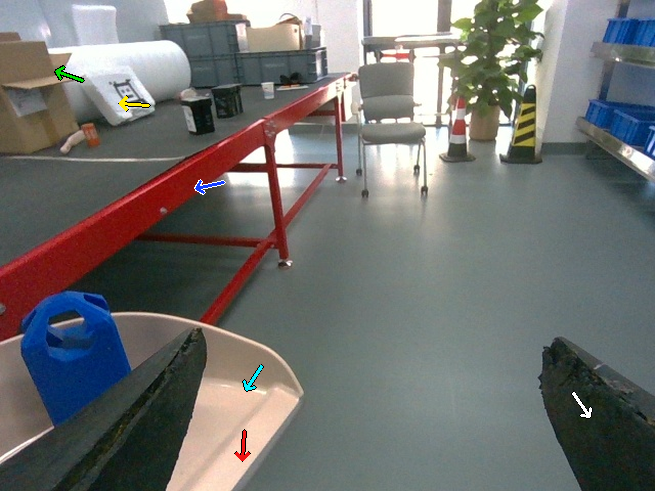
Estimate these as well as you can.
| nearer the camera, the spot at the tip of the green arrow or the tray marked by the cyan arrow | The tray marked by the cyan arrow. |
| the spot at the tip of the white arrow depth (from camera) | 8.2cm. |
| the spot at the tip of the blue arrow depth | 130.2cm. |
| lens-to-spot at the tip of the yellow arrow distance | 192.9cm. |
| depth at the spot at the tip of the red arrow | 23.0cm. |
